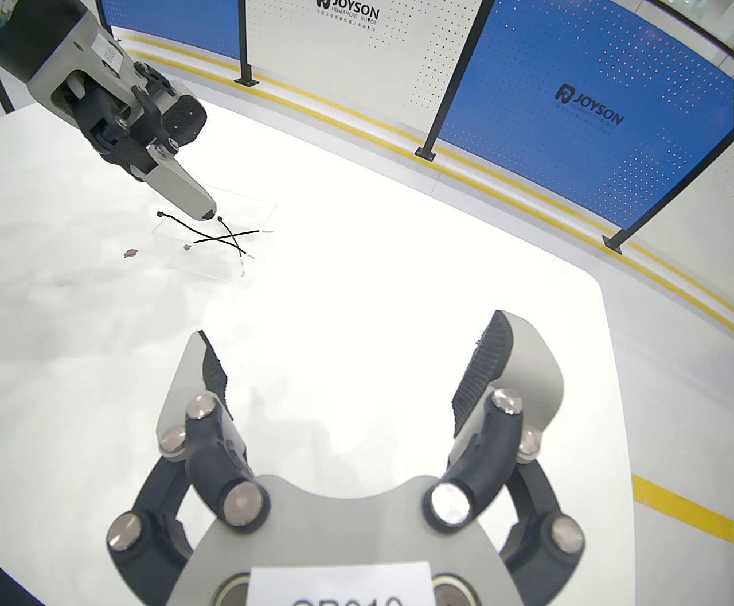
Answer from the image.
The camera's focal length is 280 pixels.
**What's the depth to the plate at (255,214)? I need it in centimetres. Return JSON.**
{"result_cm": 35.3}

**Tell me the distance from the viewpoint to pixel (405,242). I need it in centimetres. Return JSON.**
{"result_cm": 38.5}

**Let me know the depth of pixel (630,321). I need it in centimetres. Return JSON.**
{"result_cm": 147.8}

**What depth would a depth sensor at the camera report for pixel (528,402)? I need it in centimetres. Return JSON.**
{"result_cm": 8.0}

